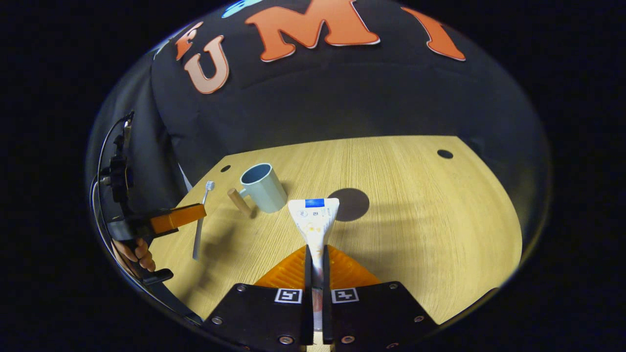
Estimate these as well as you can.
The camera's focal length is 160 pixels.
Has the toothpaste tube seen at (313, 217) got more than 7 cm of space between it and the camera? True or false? True
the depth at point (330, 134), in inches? The depth of point (330, 134) is 21.4 in.
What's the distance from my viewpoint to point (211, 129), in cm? In camera coordinates, point (211, 129) has a depth of 61.4 cm.
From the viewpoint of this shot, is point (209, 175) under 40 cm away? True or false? False
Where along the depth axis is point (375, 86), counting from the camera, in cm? Point (375, 86) has a depth from the camera of 34.3 cm.
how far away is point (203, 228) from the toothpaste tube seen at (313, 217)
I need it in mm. A straight line from the toothpaste tube seen at (313, 217) to point (203, 228) would be 387 mm long.
